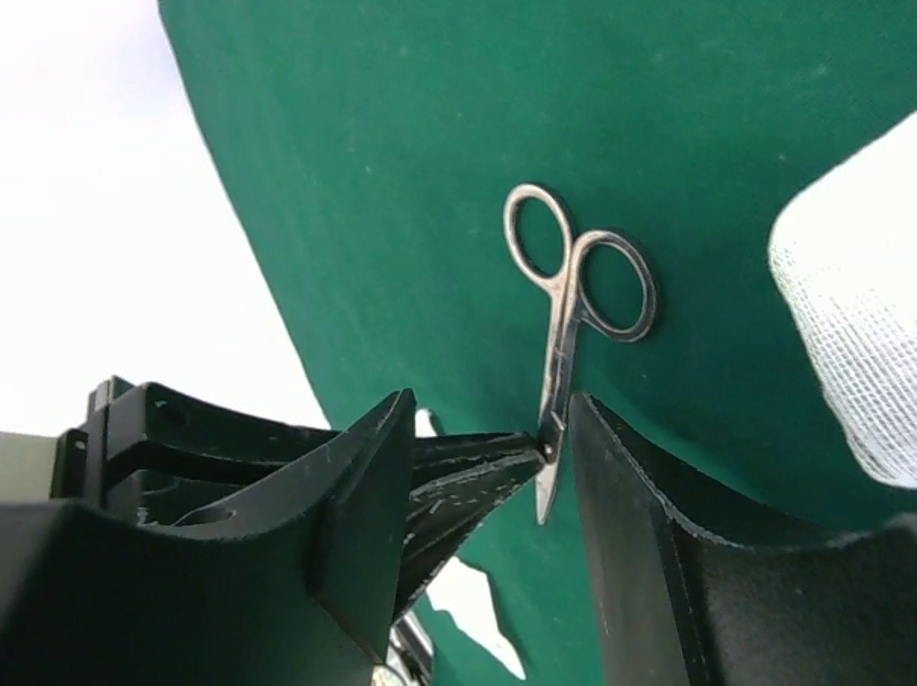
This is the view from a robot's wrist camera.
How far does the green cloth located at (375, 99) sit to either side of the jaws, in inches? I'd say 1.6 inches left.
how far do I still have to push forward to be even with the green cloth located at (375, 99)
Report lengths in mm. 106 millimeters along the approach axis.
